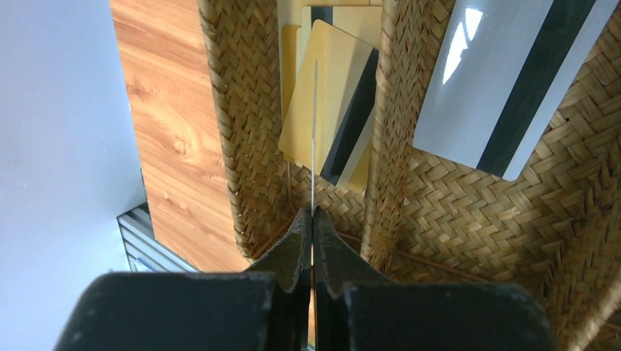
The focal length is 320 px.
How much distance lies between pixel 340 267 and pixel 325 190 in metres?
0.139

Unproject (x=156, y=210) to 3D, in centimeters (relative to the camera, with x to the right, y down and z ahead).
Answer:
(-18.8, 3.8, 37.0)

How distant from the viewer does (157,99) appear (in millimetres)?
276

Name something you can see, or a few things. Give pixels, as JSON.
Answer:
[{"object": "thin card", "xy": [315, 146]}]

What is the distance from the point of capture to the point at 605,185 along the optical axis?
13.0 centimetres

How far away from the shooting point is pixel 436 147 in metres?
0.167

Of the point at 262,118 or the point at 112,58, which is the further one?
the point at 112,58

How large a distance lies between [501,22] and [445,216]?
0.103m

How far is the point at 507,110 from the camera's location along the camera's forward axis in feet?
0.470

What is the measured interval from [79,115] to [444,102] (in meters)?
0.354

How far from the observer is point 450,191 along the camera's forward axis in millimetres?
176

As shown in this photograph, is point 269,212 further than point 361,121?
Yes

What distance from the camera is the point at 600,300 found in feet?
0.349

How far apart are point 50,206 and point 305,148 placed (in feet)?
1.047

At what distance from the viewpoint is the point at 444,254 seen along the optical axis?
0.194 m

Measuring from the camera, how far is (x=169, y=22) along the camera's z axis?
229mm

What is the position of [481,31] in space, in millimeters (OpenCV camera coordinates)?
(72, -64, 136)

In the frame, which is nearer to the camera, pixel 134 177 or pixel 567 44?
pixel 567 44
